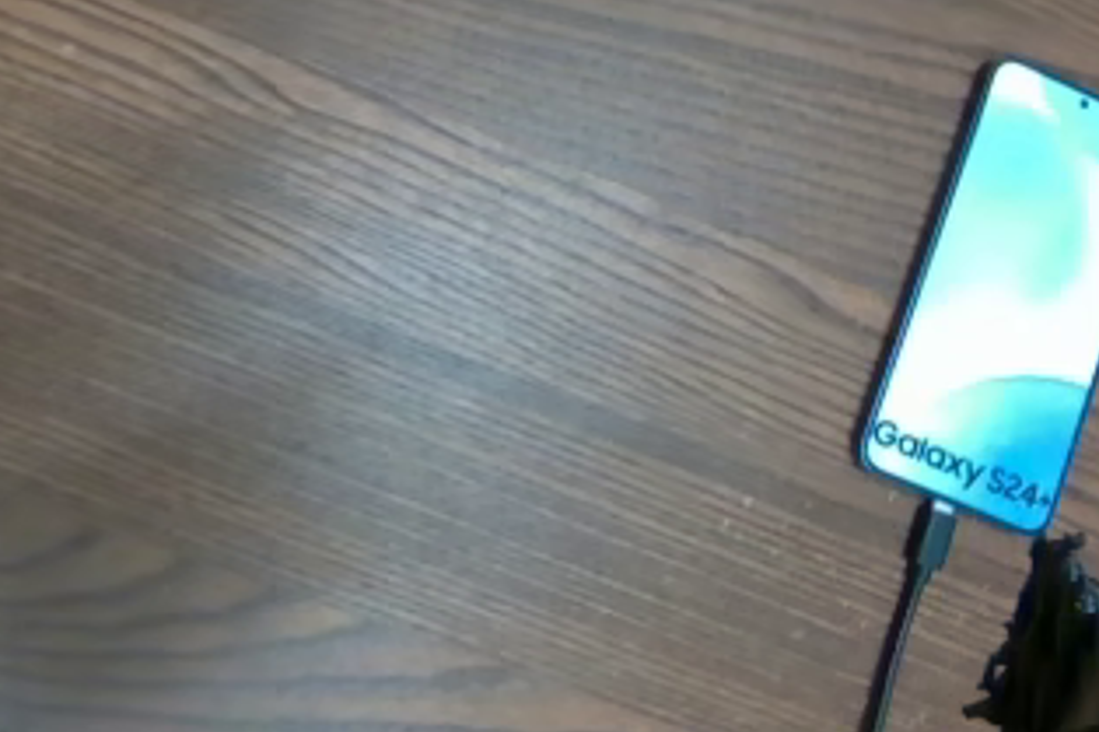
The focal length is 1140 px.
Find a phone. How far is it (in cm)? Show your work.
Location: (1023, 281)
Endpoints: (949, 500), (1085, 91)
Size in pixels = √((1085 - 949)² + (500 - 91)²) = 431 px
Real size ≈ 15.5 cm
Depth = focal length × real size / size in pixels = 1140 × 15.5 / 431 = 41.0 cm
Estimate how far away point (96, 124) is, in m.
0.37
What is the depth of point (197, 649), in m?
0.36
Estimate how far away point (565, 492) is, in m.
0.38
